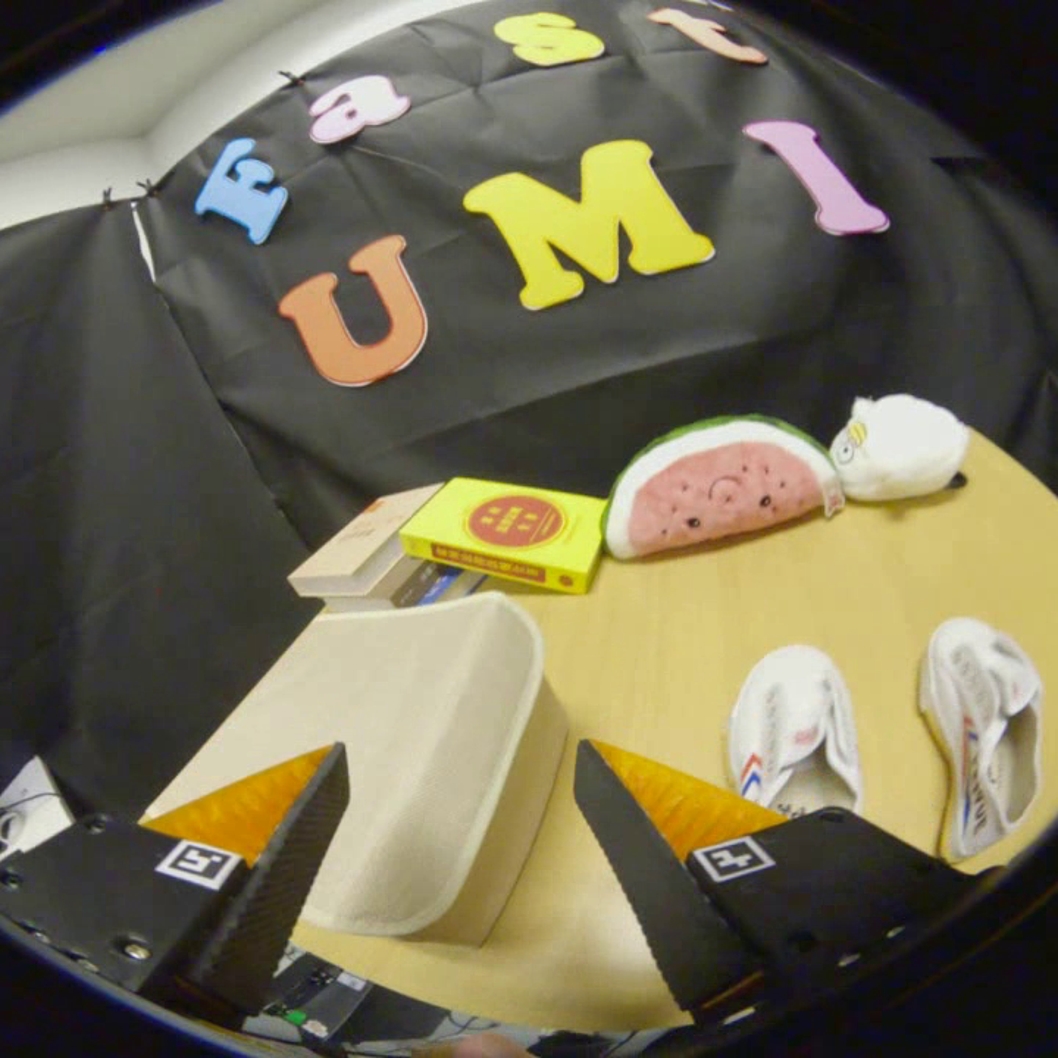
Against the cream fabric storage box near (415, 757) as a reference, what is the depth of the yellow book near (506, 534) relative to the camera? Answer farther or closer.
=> farther
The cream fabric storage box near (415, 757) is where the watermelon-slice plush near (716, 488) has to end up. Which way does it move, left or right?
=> left
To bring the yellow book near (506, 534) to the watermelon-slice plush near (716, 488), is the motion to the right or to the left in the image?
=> right
